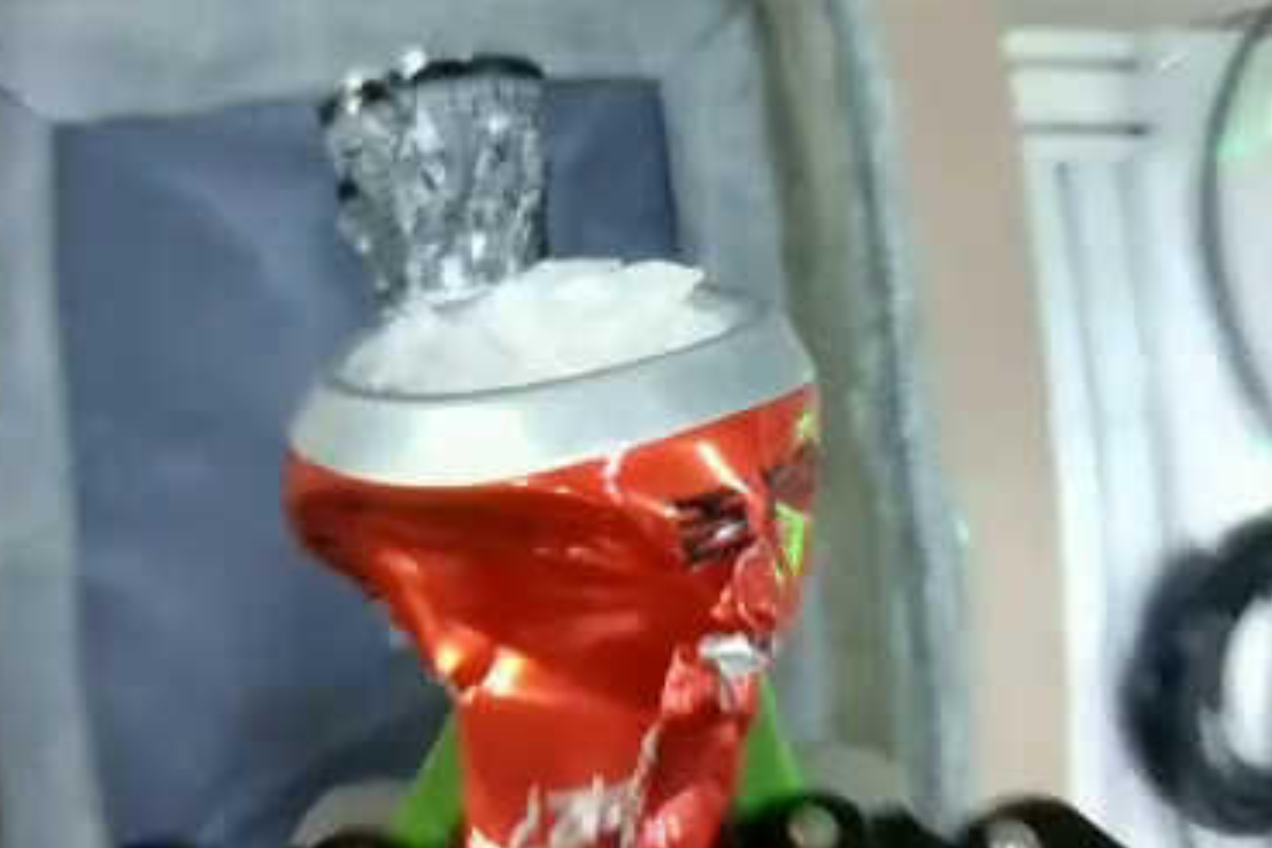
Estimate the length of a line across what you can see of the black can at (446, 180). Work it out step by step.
Real span: about 4.8 cm
Edges: (339, 180), (546, 180)
Apparent span = 546 - 339 = 207 px
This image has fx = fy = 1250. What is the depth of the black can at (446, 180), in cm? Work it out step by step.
Distance = focal length * real span / apparent span = 1250 * 4.8 / 207 = 29.0 cm
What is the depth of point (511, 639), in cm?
10.6
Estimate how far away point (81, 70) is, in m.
0.304
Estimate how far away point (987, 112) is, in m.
0.346
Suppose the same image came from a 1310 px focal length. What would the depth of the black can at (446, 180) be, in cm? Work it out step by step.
Distance = focal length * real span / apparent span = 1310 * 4.8 / 207 = 30.4 cm
